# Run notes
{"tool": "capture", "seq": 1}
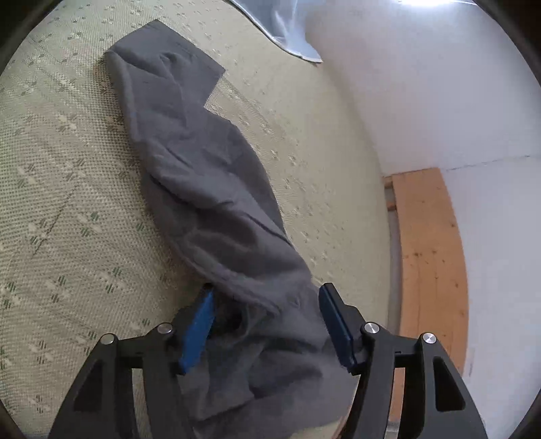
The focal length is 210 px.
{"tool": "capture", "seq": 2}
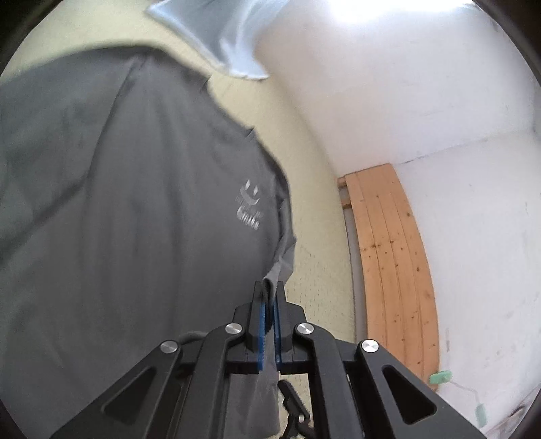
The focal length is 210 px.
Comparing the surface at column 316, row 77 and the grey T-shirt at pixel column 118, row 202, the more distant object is the surface at column 316, row 77.
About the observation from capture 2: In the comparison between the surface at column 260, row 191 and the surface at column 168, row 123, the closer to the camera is the surface at column 168, row 123.
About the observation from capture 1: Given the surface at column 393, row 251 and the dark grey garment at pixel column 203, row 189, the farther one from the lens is the surface at column 393, row 251.
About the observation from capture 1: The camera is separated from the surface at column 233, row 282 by 4.8 inches.
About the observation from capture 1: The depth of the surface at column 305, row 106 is 14.7 inches.
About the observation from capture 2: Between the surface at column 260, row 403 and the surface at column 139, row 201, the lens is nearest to the surface at column 139, row 201.
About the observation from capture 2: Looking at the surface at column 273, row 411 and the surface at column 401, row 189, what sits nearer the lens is the surface at column 273, row 411.
